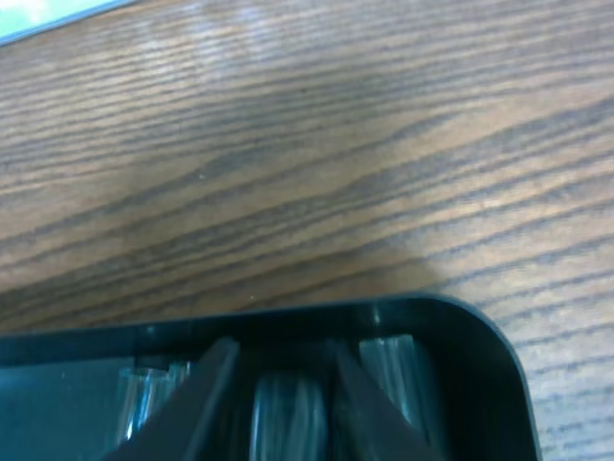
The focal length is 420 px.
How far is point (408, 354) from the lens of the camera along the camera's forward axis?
13.2 cm

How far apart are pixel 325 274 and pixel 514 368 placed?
6.6 cm

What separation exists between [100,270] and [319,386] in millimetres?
91

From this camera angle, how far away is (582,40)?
164mm

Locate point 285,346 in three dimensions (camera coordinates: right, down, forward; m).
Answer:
(-0.007, 0.037, 0.134)

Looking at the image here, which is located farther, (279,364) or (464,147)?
(464,147)

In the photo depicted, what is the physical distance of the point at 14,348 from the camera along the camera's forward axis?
0.12m

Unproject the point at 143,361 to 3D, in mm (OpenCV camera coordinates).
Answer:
(-56, 45, 139)

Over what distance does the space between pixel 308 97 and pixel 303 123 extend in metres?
0.01

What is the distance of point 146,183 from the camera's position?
0.527 feet

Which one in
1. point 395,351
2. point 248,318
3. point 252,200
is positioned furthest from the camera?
point 252,200

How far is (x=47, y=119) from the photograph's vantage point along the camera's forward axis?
6.74 inches

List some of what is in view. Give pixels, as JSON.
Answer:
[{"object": "clear test tube", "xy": [284, 392]}]

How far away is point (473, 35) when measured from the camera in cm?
16.8

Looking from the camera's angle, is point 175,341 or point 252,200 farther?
point 252,200

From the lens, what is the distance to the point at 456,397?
124mm

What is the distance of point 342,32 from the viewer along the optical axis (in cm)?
17.2

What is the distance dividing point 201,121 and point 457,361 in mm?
126
